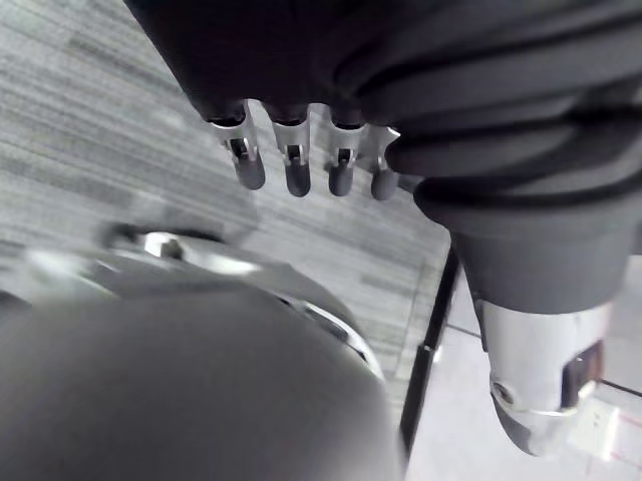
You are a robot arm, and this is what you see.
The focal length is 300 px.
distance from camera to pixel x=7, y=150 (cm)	47
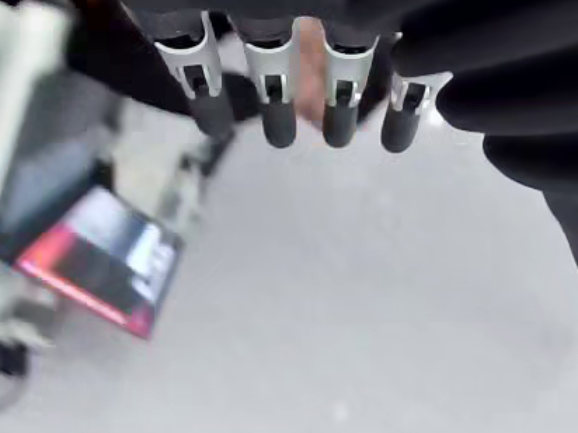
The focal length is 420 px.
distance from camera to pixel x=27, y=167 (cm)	57
